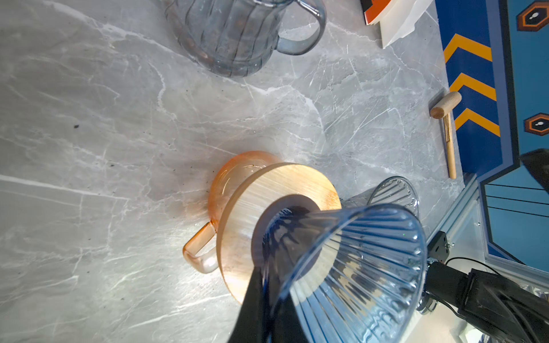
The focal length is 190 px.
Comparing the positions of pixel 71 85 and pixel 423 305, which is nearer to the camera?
pixel 71 85

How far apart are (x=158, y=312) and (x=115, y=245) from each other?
7.8 cm

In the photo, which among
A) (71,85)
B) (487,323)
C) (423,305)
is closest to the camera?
(71,85)

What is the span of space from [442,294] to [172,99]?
21.51 inches

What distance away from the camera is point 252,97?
223 mm

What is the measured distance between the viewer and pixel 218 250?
0.386 feet

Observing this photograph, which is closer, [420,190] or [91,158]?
[91,158]

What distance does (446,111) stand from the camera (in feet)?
1.25

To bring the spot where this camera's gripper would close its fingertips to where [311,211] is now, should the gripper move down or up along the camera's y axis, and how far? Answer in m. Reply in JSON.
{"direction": "up", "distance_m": 0.022}

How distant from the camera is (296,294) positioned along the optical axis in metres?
0.12

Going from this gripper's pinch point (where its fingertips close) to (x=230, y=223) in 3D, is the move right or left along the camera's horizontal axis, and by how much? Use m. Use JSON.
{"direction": "left", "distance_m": 0.022}

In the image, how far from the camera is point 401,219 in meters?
0.10

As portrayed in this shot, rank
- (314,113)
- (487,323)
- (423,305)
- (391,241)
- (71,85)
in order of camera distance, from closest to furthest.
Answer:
(391,241)
(71,85)
(314,113)
(487,323)
(423,305)

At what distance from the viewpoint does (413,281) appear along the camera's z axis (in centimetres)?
10.7

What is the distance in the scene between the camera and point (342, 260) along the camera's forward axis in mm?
129

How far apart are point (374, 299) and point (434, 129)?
0.44 metres

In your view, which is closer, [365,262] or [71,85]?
[365,262]

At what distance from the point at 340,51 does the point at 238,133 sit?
19.5cm

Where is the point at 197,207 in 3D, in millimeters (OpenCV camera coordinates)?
(-74, 39, 203)

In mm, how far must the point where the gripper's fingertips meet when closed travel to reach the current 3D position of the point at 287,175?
58

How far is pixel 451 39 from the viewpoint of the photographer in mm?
441

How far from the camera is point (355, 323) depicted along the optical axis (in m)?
0.11

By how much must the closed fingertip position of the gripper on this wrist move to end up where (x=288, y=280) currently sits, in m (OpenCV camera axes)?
(0.008, -0.013, -0.024)

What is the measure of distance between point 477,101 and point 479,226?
1.116ft

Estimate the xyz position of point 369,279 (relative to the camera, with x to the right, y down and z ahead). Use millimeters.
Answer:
(63, 65, 119)

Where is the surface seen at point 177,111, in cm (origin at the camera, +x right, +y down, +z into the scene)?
(-8.8, -5.2, 18.9)

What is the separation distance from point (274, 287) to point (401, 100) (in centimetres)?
40.0
